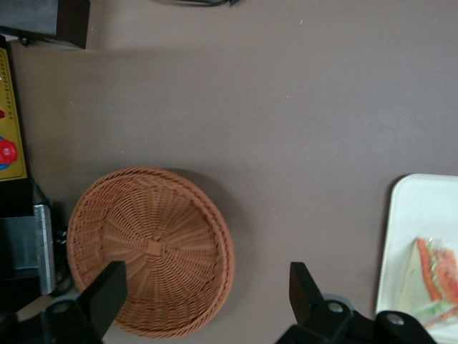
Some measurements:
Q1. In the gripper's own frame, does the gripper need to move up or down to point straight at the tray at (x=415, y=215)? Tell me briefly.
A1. It's down in the gripper's frame.

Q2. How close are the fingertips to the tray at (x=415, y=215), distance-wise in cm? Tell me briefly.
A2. Roughly 39.7 centimeters.

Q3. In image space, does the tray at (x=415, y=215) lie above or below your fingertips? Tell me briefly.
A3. The tray at (x=415, y=215) appears above the fingertips in the image.

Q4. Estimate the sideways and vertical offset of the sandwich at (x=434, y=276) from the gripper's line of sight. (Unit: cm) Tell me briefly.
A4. That's 28.9 centimeters right and 11.7 centimeters down.

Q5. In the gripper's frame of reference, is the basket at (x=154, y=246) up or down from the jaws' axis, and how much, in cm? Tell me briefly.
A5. Go 12.3 centimeters down.

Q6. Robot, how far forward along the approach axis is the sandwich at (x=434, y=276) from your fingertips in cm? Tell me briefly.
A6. The sandwich at (x=434, y=276) is 19.2 centimeters ahead.

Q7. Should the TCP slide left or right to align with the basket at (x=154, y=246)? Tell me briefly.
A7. Left, judging by the image.

